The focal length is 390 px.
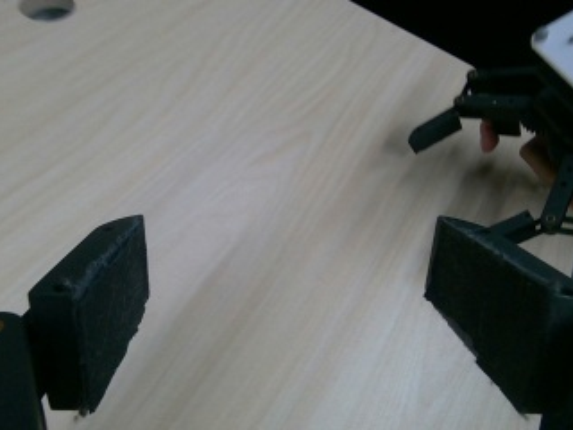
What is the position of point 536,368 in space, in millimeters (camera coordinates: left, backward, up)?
(-42, -69, -26)

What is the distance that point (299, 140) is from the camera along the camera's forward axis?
33.6 cm

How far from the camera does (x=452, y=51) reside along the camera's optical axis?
1.610ft

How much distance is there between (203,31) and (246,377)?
12.74 inches

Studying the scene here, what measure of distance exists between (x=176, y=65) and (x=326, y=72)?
0.482 feet

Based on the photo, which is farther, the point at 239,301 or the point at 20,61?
the point at 20,61

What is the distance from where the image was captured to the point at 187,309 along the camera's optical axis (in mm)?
240

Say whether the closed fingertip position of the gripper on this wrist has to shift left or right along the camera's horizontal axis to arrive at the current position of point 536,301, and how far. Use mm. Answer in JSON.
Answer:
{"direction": "right", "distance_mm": 42}

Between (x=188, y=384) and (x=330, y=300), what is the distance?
0.106 meters

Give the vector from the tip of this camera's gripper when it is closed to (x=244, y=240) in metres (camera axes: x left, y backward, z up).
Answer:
(0.030, -0.161, -0.011)

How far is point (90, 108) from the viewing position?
0.303 m

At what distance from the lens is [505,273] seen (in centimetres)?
7.6

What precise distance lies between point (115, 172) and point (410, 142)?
233 mm

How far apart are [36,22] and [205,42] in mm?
154

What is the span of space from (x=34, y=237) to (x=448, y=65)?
0.433m

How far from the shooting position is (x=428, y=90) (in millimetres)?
410

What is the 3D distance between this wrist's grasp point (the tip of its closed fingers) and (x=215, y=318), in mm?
147

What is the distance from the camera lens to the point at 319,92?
0.373 meters

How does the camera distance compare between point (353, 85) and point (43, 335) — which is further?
point (353, 85)

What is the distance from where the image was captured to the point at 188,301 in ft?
0.797

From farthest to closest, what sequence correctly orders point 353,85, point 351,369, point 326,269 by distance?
1. point 353,85
2. point 326,269
3. point 351,369

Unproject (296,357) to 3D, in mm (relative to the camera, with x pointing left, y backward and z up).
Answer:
(-6, -242, -88)

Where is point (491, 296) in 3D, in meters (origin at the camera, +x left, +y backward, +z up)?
(-0.040, -0.079, -0.016)

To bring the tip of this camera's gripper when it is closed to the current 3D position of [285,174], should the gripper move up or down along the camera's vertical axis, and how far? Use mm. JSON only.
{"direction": "up", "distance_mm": 40}

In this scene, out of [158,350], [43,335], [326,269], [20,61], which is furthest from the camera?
[20,61]

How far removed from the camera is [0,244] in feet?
0.764

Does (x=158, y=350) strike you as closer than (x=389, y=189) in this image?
Yes
